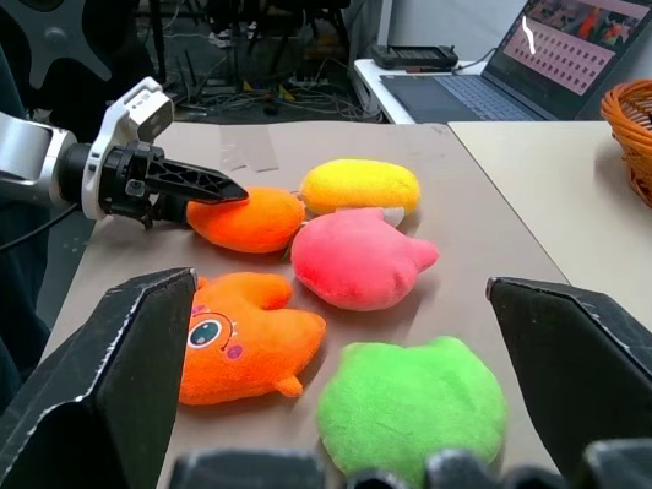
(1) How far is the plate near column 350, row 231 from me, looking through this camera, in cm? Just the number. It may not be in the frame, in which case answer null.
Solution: null
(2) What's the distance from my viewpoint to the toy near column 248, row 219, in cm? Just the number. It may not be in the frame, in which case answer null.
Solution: 37
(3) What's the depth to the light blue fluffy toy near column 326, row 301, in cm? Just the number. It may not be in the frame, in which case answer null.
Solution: null
